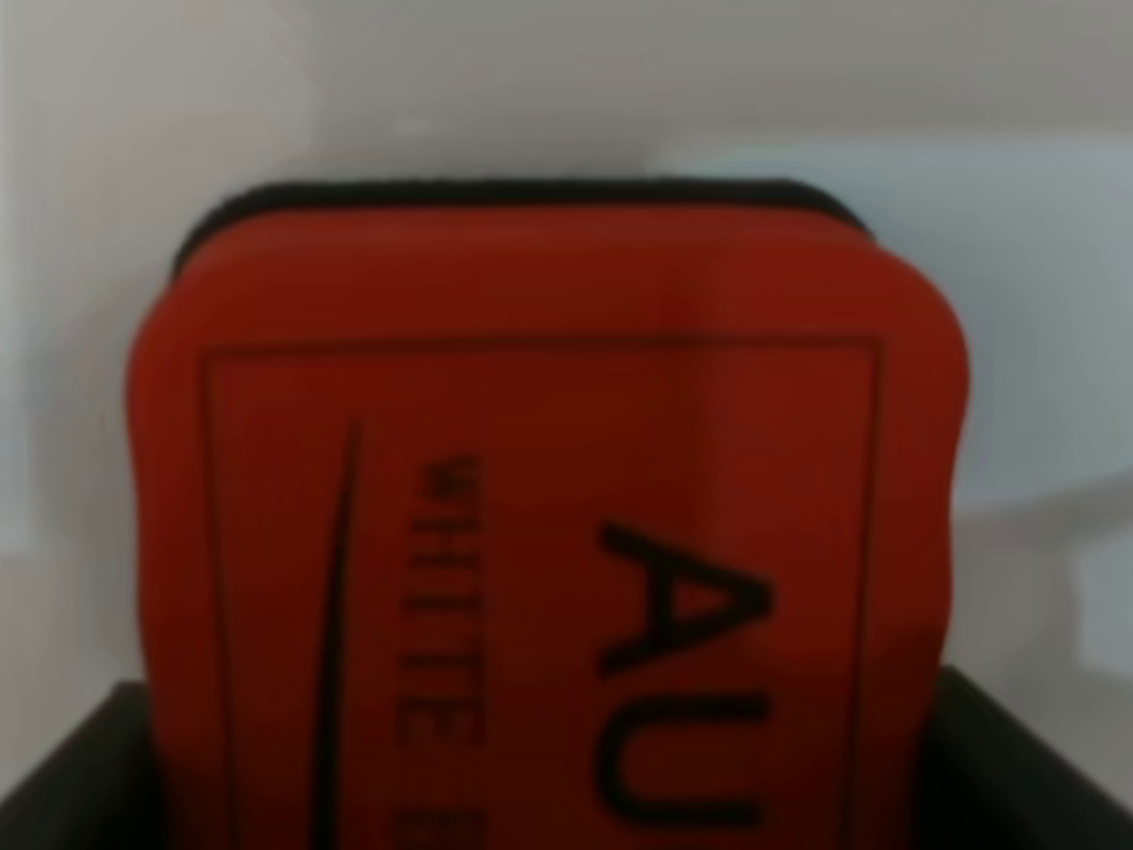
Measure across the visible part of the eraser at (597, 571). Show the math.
Physical span ≈ 5.0 cm
Opposite edges: (141, 571), (950, 571)
Span in pixels = 950 − 141 = 809 px
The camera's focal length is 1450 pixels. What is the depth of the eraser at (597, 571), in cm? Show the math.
Depth = focal length × physical span ÷ span in pixels = 1450 × 5.0 ÷ 809 = 9.0 cm
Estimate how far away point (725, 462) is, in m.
0.089
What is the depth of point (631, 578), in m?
0.090
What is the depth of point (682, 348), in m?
0.087
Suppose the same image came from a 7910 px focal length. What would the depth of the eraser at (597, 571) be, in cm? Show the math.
Depth = focal length × physical span ÷ span in pixels = 7910 × 5.0 ÷ 809 = 48.9 cm
